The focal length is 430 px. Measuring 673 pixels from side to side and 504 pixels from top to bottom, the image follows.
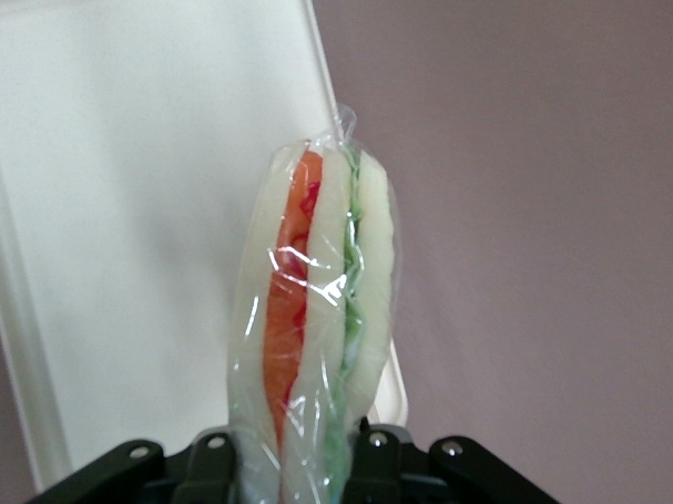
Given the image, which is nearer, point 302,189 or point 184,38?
point 302,189

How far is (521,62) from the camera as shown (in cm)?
31.5

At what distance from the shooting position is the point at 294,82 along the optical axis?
312mm

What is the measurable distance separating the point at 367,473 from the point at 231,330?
60 millimetres

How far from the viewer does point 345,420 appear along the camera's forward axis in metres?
0.124

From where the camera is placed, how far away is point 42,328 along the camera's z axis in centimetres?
30.6

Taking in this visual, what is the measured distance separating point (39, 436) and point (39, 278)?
11.4 centimetres

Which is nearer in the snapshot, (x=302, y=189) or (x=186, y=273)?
(x=302, y=189)

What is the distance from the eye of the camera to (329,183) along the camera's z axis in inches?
5.61

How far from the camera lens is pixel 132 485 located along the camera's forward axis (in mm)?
100

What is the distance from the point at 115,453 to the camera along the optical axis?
10.4 centimetres

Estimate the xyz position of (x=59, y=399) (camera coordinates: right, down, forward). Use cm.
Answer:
(-20.0, 10.7, 30.6)

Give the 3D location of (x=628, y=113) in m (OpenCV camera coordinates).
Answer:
(0.217, -0.103, 0.314)

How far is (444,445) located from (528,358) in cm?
24.1

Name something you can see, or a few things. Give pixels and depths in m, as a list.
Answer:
- sandwich (313,322): 0.128 m
- tray (124,191): 0.310 m

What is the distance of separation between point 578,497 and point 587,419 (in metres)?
0.059

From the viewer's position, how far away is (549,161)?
1.029 ft
